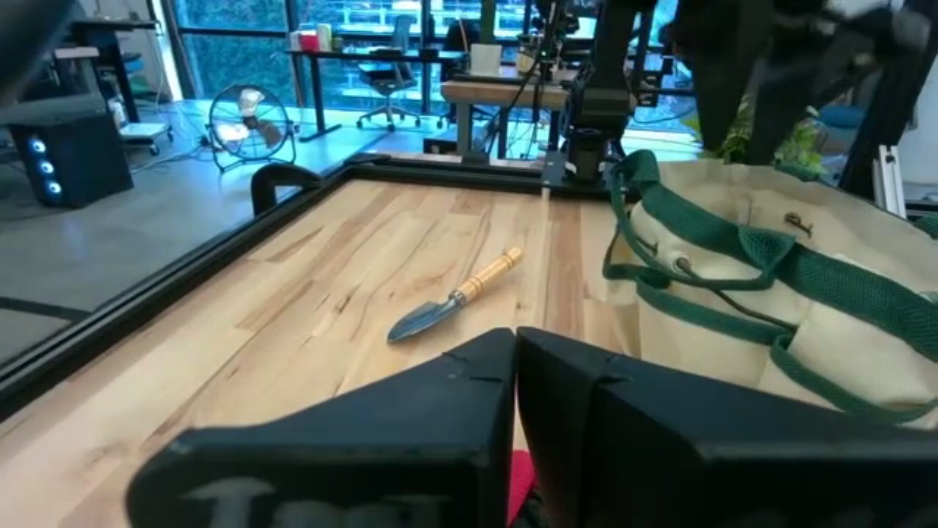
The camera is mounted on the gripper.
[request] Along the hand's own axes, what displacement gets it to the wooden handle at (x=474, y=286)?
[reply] 10mm left / 110mm down / 312mm forward.
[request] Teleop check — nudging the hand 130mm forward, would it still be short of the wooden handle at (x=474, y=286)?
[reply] Yes.
